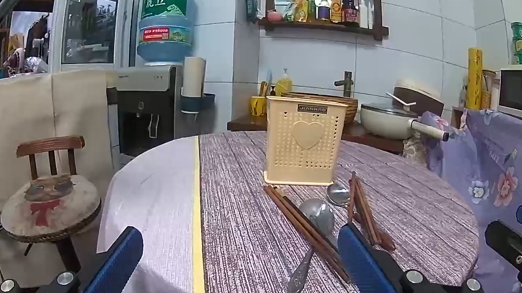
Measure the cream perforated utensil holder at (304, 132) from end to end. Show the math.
True size ~ 13.3 cm
Edge pixels: (266, 139), (339, 143)
Size in pixels = sqrt((339 - 266)**2 + (143 - 139)**2) = 73 px
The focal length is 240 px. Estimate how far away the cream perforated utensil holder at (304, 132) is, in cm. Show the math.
Distance from the camera = focal length * true size / size in pixels = 240 * 13.3 / 73 = 43.7 cm
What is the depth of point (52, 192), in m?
0.536
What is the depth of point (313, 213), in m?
0.317
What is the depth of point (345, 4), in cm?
106.1
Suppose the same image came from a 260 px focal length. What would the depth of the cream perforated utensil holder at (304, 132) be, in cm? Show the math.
Distance from the camera = focal length * true size / size in pixels = 260 * 13.3 / 73 = 47.4 cm
